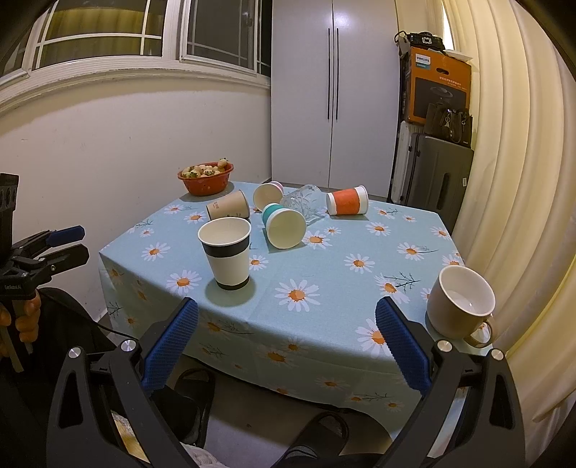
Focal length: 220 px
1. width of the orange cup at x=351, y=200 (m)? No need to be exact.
0.06 m
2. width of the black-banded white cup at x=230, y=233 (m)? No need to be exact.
0.06 m
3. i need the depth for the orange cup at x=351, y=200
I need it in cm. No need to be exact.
50 cm
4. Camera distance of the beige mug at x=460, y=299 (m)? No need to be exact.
0.26 m
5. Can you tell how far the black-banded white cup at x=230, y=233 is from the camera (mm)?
310 mm
